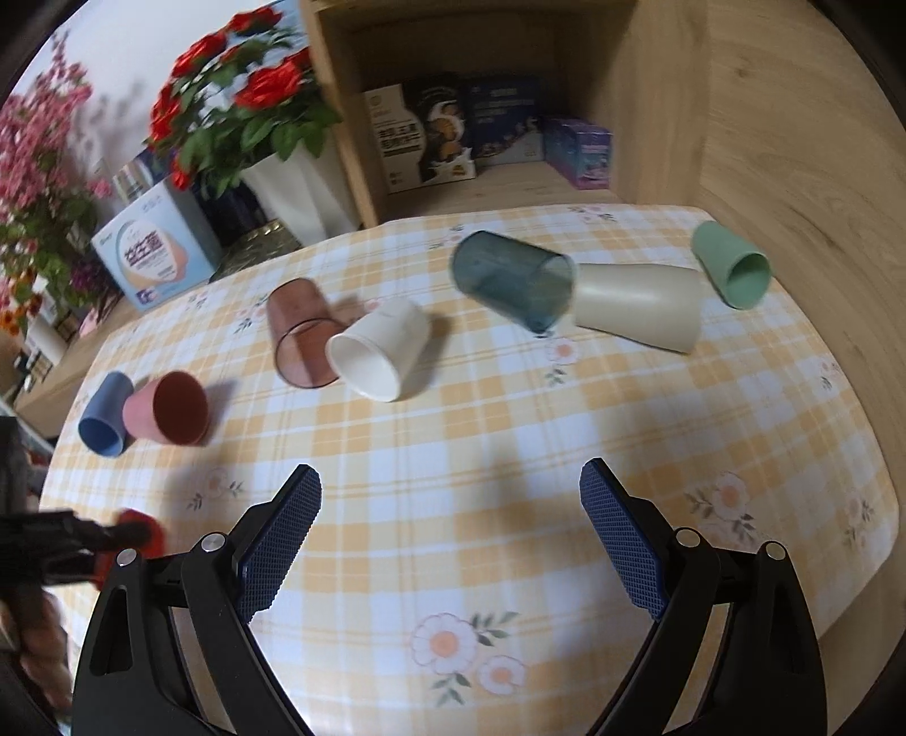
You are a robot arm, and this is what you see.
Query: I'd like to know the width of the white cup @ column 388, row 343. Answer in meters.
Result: 0.055 m
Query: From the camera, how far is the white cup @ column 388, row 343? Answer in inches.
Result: 9.5 in
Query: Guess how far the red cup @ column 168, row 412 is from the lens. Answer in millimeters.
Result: 245 mm
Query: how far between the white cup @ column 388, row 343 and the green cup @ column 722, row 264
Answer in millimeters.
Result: 337 mm
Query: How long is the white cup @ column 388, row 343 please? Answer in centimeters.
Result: 8.3 cm
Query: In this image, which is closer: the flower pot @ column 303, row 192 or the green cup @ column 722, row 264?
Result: The green cup
